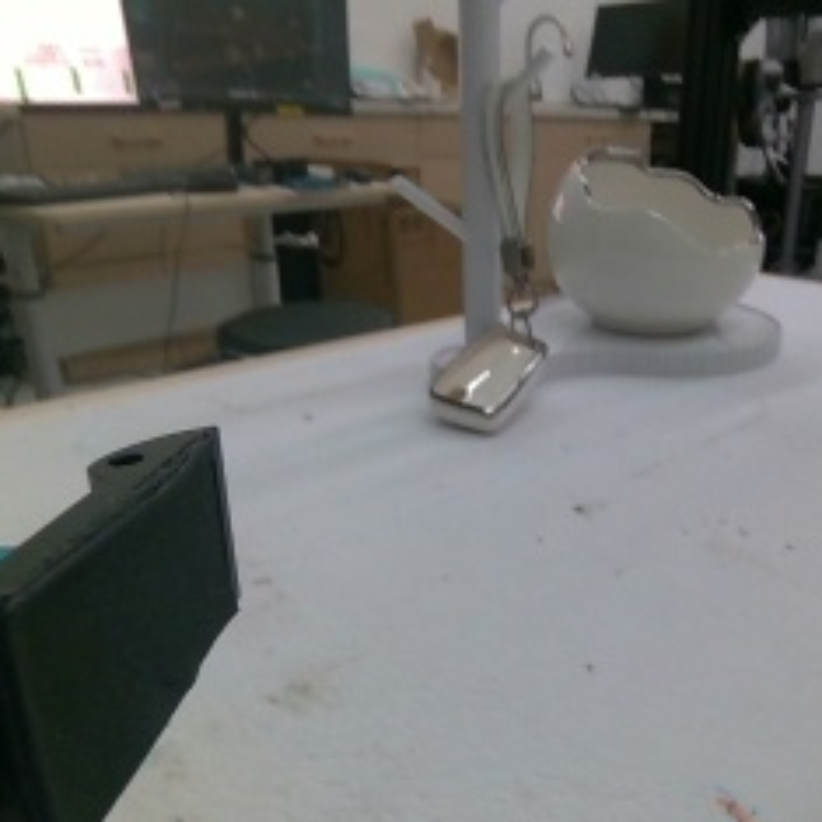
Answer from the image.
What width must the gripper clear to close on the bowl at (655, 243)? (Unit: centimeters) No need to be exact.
Approximately 12 centimeters.
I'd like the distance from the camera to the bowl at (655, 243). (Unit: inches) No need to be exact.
Approximately 17 inches.
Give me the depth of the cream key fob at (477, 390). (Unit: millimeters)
Approximately 367 millimeters.
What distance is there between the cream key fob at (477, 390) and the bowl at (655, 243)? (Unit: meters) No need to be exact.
Approximately 0.14 meters.
